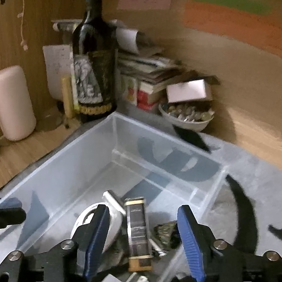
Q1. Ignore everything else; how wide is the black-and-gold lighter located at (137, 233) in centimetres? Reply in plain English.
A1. Around 2.1 centimetres across.

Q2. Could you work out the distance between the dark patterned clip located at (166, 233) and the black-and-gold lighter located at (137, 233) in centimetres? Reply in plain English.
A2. I get 3.0 centimetres.

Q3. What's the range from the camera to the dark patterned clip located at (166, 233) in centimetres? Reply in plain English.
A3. The camera is 17.8 centimetres from the dark patterned clip located at (166, 233).

